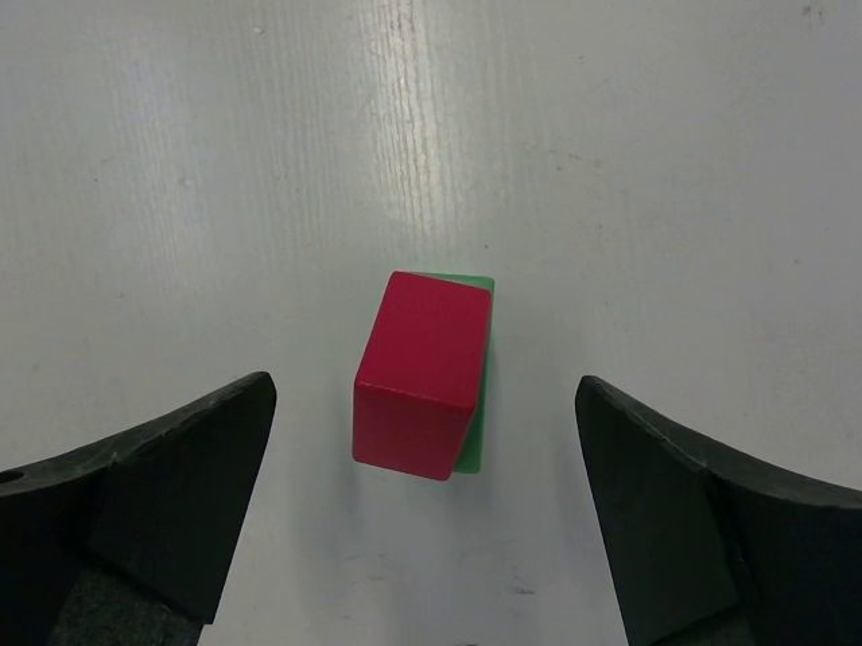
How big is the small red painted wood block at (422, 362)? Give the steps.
True span ≈ 5.6 cm
Edge pixels: (398, 470), (442, 280)
Apparent span = √((442 − 398)² + (470 − 280)²) = 195 px
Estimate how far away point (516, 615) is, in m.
0.235
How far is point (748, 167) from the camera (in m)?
0.222
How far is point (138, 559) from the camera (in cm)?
8.5
